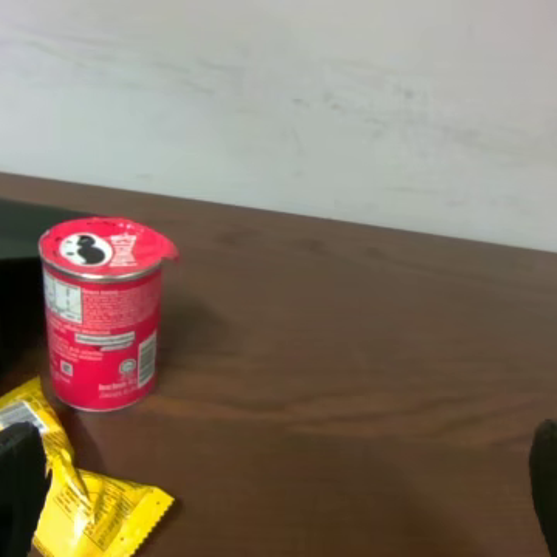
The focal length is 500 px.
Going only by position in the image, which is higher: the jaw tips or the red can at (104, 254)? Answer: the red can at (104, 254)
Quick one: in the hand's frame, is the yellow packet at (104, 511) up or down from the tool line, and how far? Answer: down: 5.1 inches
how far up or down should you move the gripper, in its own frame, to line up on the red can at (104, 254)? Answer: down: 1.4 inches
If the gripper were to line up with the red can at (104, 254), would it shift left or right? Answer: left
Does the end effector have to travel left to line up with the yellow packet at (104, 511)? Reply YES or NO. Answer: YES
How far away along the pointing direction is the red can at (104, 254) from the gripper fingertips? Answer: about 7.5 inches
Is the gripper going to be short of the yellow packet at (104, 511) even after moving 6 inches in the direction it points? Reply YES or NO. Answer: NO
